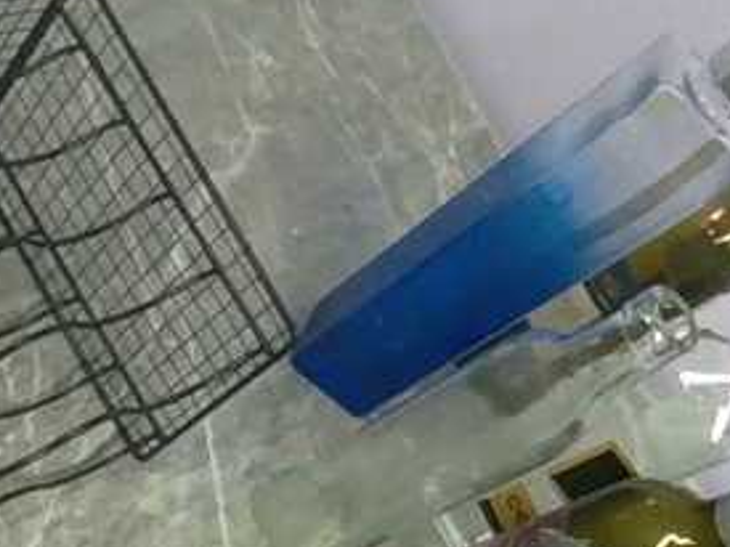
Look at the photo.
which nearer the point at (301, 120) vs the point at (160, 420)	The point at (160, 420)
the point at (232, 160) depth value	74 cm
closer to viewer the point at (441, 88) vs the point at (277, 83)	The point at (277, 83)
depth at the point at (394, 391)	68 cm
